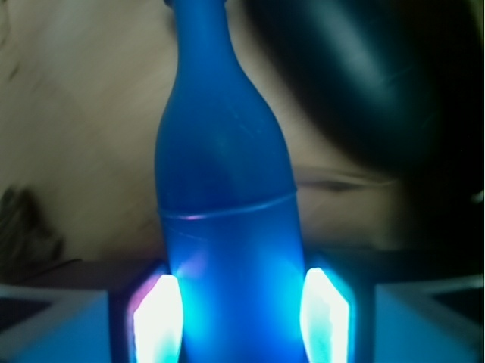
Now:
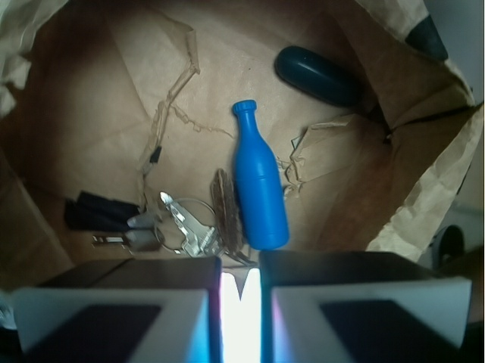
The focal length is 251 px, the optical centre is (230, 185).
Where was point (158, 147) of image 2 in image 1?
out of view
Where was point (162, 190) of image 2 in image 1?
out of view
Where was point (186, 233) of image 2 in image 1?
out of view
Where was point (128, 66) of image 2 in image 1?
out of view
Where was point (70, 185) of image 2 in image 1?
out of view
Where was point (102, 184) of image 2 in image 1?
out of view
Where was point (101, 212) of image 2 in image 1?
out of view
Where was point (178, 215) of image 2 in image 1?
out of view
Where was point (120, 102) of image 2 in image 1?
out of view
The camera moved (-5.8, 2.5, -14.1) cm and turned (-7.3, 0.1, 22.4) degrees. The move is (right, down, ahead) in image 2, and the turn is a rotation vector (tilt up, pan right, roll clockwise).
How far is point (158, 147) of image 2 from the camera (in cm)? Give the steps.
Same point in image 1: out of view, so can't triangulate
Estimated depth ≈ 18.7 cm
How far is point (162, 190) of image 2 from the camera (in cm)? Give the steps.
Same point in image 1: out of view, so can't triangulate
Estimated depth ≈ 19.5 cm
